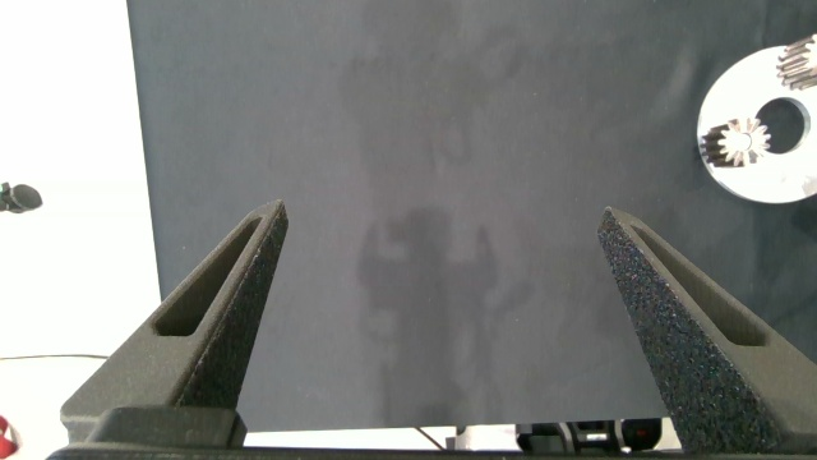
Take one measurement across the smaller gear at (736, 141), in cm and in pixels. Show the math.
True size ≈ 4.2 cm
Edge pixels: (730, 120), (743, 166)
Size in the image = √((743 - 730)² + (166 - 120)²) = 48 px
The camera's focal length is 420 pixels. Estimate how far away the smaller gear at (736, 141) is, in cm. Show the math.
Depth = focal length · true size / size in the image = 420 · 4.2 / 48 = 36.8 cm
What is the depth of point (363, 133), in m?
0.40
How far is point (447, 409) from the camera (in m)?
0.42
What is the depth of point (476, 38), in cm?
39.2
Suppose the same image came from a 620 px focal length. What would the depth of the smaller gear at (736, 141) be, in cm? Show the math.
Depth = focal length · true size / size in the image = 620 · 4.2 / 48 = 54.2 cm
